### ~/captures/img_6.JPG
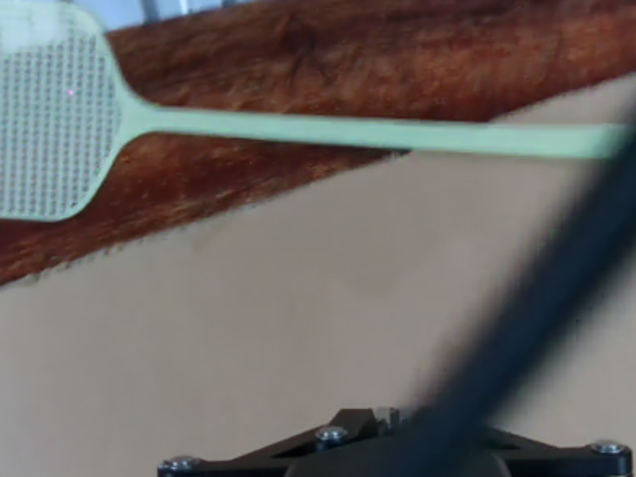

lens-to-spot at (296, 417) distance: 39.3 centimetres
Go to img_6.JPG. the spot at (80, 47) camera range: 38.7 centimetres
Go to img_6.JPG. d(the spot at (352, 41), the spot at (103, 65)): 12.7 centimetres
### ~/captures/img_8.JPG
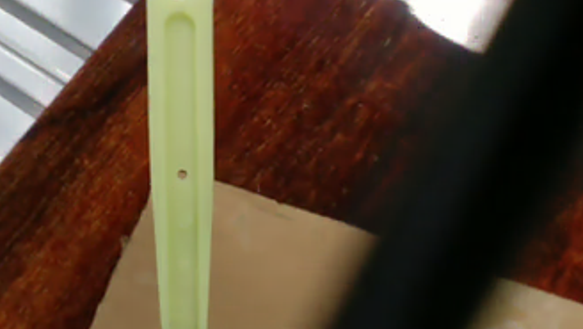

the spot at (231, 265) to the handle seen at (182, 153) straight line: 19.2 centimetres
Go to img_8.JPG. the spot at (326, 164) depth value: 37.1 centimetres
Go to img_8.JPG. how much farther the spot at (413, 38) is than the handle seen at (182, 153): 23.0 centimetres
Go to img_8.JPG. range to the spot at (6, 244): 36.5 centimetres
